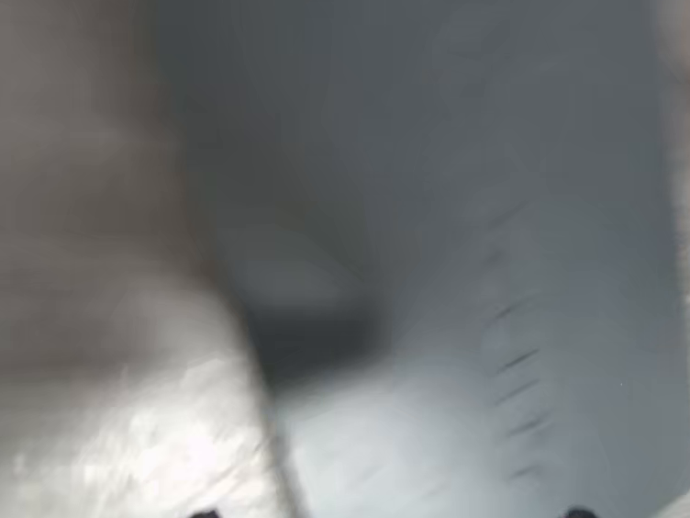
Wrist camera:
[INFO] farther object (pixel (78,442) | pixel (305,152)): Pixel (78,442)
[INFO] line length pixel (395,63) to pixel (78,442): 0.090 metres
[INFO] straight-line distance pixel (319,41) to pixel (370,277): 0.039 metres
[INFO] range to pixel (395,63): 0.102 metres
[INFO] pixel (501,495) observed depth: 0.137 metres
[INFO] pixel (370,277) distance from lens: 0.111 metres
